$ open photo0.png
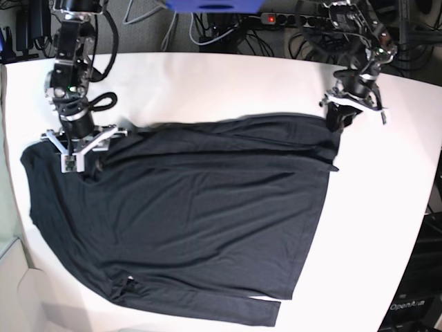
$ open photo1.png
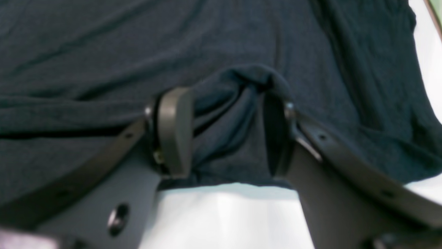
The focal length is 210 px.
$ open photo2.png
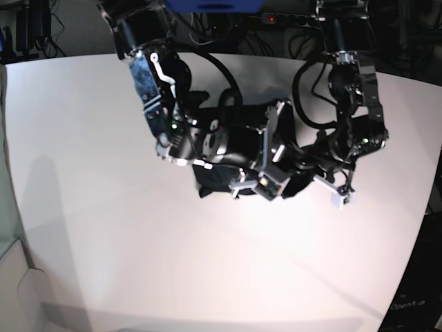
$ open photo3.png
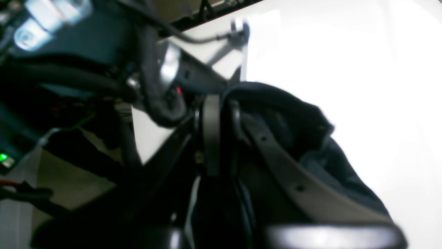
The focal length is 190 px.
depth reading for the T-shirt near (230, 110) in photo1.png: 16.1 cm
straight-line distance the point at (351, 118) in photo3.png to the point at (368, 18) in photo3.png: 23.9 cm
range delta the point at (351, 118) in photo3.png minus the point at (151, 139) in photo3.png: -5.7 cm
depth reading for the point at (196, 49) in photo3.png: 39.6 cm
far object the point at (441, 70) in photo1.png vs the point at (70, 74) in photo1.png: The point at (441, 70) in photo1.png
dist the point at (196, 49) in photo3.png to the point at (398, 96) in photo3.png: 35.4 cm
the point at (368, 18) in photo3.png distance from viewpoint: 36.2 cm
